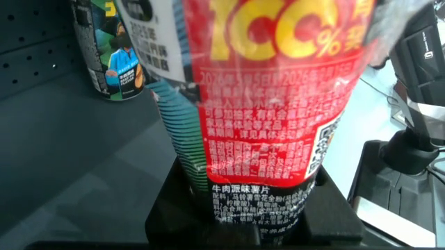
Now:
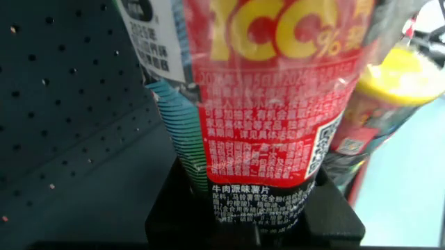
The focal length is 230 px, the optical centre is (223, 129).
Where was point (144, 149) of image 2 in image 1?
[59, 84]
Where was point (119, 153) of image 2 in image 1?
[26, 82]
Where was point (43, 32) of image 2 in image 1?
out of view
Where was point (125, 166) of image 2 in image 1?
[33, 97]
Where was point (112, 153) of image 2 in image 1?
[16, 80]
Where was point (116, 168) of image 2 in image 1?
[21, 98]
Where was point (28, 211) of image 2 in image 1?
out of view
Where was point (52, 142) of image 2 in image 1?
out of view
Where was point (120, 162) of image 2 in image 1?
[27, 92]
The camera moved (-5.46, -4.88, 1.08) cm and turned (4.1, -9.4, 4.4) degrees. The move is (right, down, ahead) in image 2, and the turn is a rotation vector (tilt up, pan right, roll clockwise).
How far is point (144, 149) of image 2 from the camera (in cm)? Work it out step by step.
In image 1: (59, 84)
Lens distortion: small
Corrected for the turn = (59, 84) rotated by (-4.1, 9.4, -4.4) degrees = (110, 114)
Parallax in y = 114 - 149 = -35 px
Pixels from centre = 114 - 129 = -15 px
Depth = (focal length * move down - pixels from centre * move ahead) / parallax = (230 * (-4.88) - (-15) * 1.08) / (-35) = (-1122.4 - (-16.2)) / (-35) = -1106.2 / (-35) = 31.6 cm
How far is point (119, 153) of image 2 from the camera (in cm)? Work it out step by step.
In image 1: (26, 82)
Lens distortion: small
Corrected for the turn = (26, 82) rotated by (-4.1, 9.4, -4.4) degrees = (83, 115)
Parallax in y = 115 - 153 = -38 px
Pixels from centre = 115 - 129 = -14 px
Depth = (focal length * move down - pixels from centre * move ahead) / parallax = (230 * (-4.88) - (-14) * 1.08) / (-38) = (-1122.4 - (-15.12)) / (-38) = -1107.28 / (-38) = 29.1 cm
